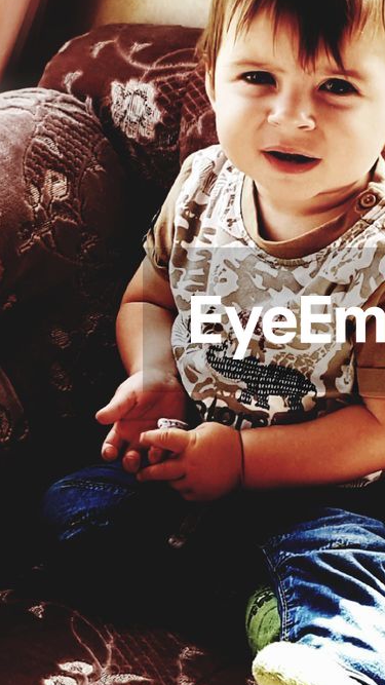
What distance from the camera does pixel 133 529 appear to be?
0.73 m

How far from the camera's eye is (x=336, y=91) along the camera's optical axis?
679 millimetres

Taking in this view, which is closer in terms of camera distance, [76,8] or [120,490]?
[120,490]

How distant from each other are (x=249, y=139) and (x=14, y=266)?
0.21 metres

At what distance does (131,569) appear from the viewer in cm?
74

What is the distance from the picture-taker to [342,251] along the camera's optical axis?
2.37 ft

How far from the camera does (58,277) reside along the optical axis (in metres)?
0.83

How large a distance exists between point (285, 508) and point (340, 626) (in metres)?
0.12

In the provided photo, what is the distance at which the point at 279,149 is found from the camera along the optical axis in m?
0.71

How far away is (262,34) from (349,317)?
0.20m

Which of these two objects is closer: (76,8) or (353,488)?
(353,488)

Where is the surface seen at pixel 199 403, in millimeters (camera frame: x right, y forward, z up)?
(5, 759, -43)

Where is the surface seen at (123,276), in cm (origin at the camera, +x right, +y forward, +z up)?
(-5, 84, 5)

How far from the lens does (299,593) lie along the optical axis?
0.64m

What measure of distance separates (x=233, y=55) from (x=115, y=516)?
33 cm

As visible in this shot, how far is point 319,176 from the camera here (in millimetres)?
711

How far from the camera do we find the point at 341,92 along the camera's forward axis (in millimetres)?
679

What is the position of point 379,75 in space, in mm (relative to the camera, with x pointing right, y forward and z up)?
(123, 684, 176)

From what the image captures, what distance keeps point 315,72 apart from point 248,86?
0.18 ft

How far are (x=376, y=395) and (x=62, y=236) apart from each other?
0.93 feet

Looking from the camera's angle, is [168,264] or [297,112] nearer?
[297,112]
